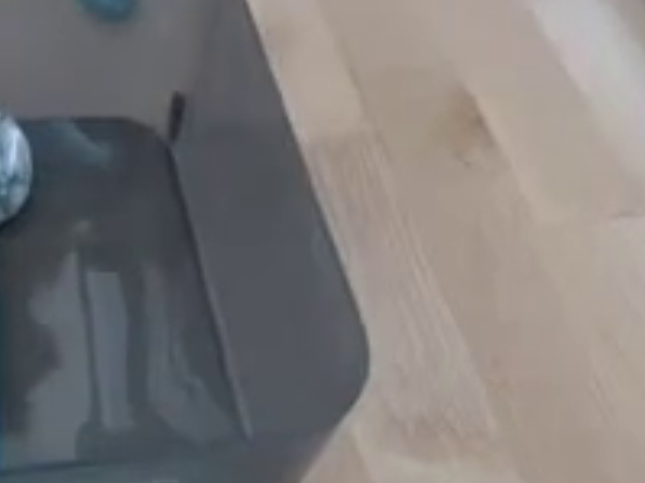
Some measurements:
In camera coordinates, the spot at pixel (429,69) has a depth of 17.1 in.
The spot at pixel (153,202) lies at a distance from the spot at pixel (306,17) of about 5.1 in.
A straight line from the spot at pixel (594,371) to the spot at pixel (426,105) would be 5.1 in long.
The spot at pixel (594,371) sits 13.6 in from the camera.
